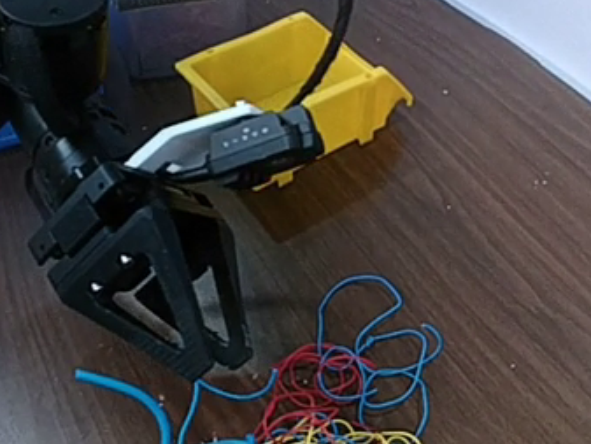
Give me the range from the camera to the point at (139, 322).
Roughly 27.6 cm from the viewpoint.
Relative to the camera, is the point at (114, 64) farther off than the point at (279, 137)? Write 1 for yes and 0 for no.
1
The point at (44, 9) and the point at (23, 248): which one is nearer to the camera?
The point at (44, 9), by the look of it.
